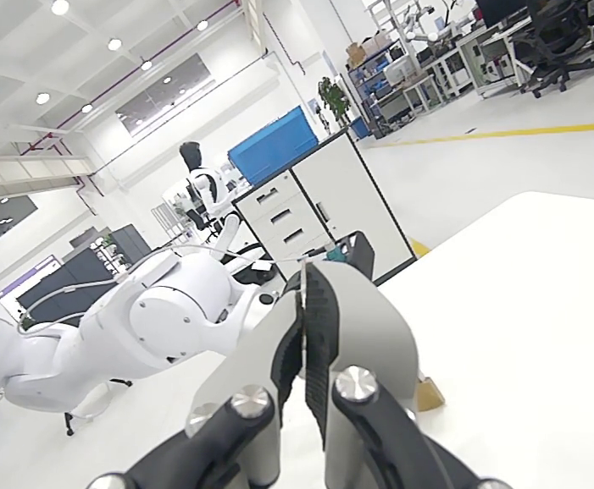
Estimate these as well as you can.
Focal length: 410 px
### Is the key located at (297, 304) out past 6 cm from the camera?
yep

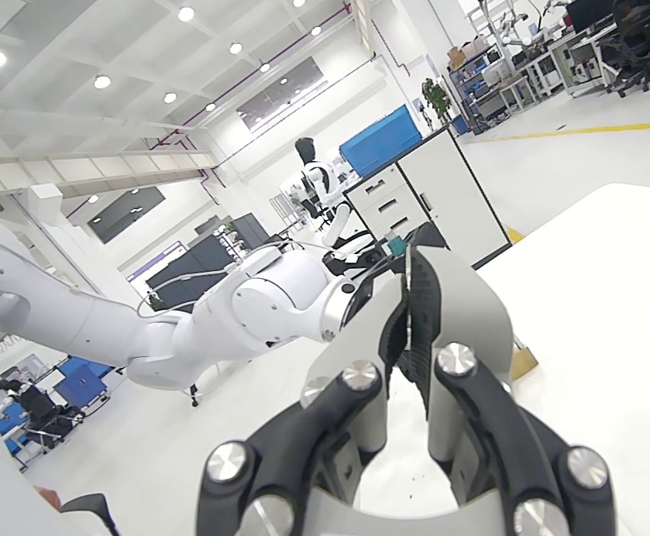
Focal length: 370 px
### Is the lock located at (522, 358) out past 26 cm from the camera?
yep

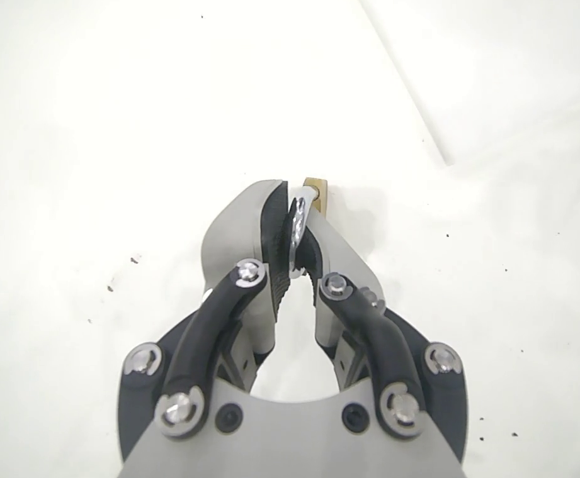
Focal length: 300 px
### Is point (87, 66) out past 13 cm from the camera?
yep

